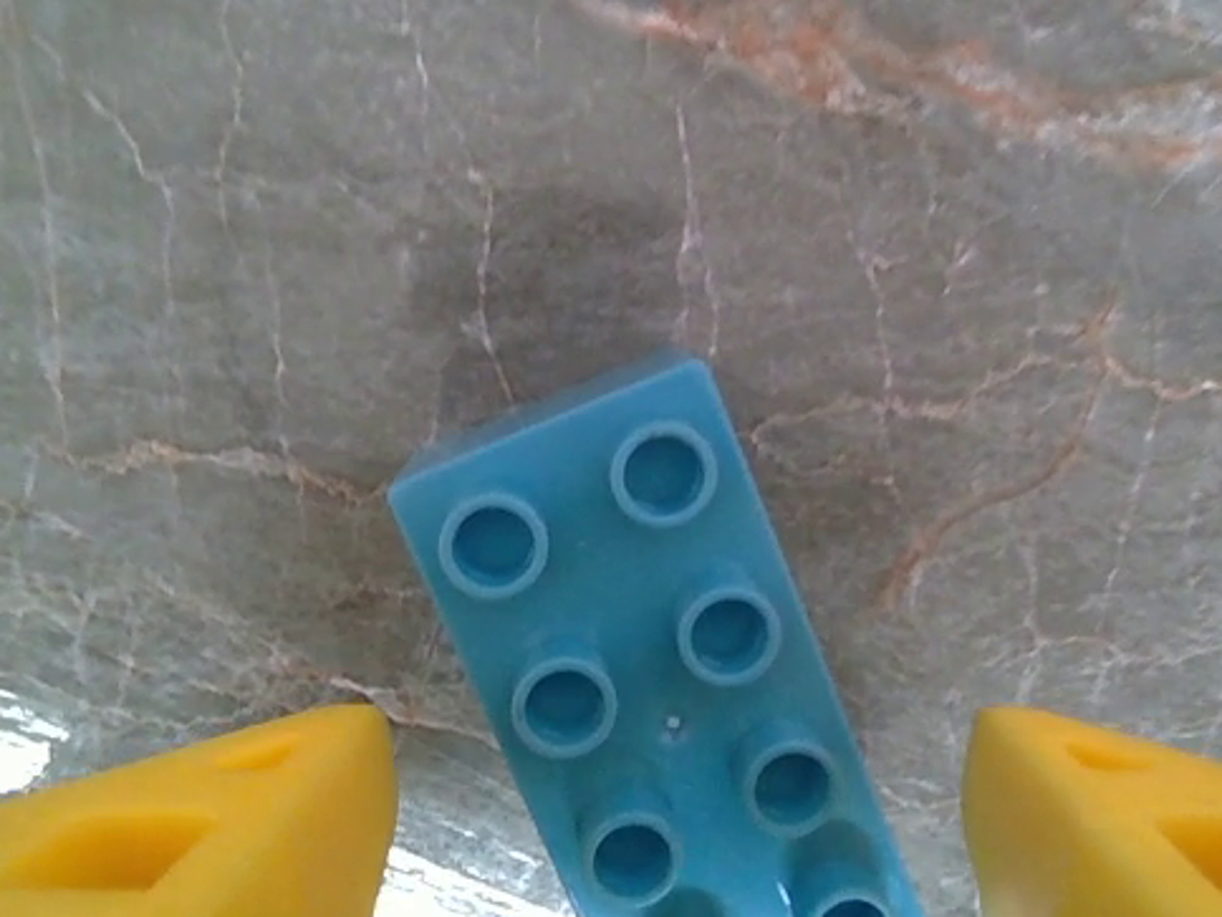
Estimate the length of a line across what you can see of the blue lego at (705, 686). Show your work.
True size ≈ 3.1 cm
Edge pixels: (510, 766), (814, 642)
Apparent size = √((814 - 510)² + (766 - 642)²) = 328 px
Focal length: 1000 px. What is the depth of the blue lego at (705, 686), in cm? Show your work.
Depth = focal length × true size / apparent size = 1000 × 3.1 / 328 = 9.5 cm
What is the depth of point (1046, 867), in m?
0.076
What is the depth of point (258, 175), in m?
0.103
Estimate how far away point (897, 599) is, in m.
0.116
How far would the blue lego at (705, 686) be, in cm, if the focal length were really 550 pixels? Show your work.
Depth = focal length × true size / apparent size = 550 × 3.1 / 328 = 5.2 cm
